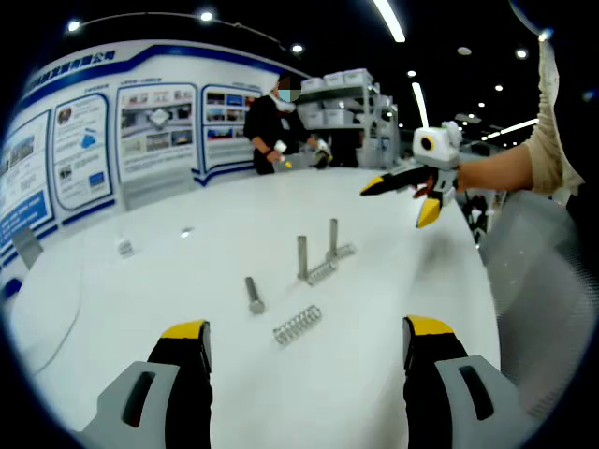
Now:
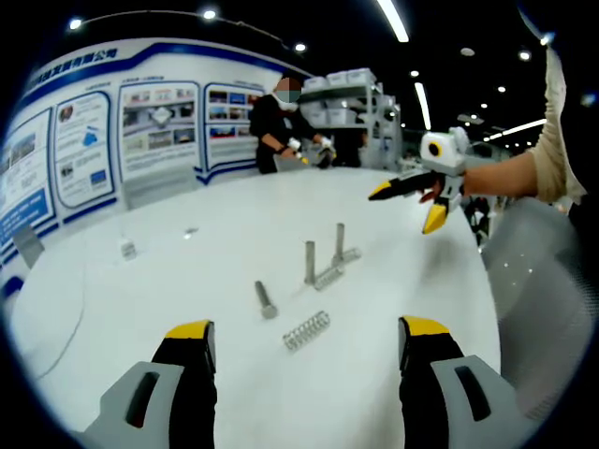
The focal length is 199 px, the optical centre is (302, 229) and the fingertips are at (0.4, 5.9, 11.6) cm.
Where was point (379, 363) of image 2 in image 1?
[379, 361]
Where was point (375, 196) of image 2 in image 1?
[367, 192]
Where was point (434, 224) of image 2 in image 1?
[428, 218]
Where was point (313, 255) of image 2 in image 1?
[305, 250]
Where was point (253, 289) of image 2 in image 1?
[243, 285]
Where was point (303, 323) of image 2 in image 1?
[294, 317]
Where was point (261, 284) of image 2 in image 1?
[251, 279]
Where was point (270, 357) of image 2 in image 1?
[263, 353]
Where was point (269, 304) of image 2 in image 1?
[257, 299]
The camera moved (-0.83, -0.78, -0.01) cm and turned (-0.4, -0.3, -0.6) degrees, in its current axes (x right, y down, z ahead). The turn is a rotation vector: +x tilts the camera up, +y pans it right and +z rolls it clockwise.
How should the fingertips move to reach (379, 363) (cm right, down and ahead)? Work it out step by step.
In image 1: (379, 361)
Lens distortion: too large to triangulate
Depth by eye ~ 13.9 cm
Right of the camera ~ 6.9 cm
Down from the camera ~ 12.1 cm
From the fingertips = (right, down, depth) - fingertips = (6.9, 12.1, 13.9) - (0.4, 5.9, 11.6) = (6.5, 6.2, 2.3) cm
Between the fingers? no
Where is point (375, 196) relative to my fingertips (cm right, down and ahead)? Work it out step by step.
In image 1: (367, 192)
Lens distortion: small
With the camera's turn undone = (367, 192) rotated by (0.4, 0.3, 0.6) degrees = (369, 191)
Shift in x = 369 - 375 = -6 px, too small to triangulate
Depth by eye ~ 30.8 cm
Right of the camera ~ 12.0 cm
Down from the camera ~ -5.3 cm
From the fingertips = (right, down, depth) - fingertips = (12.0, -5.3, 30.8) - (0.4, 5.9, 11.6) = (11.6, -11.2, 19.2) cm
Between the fingers? no
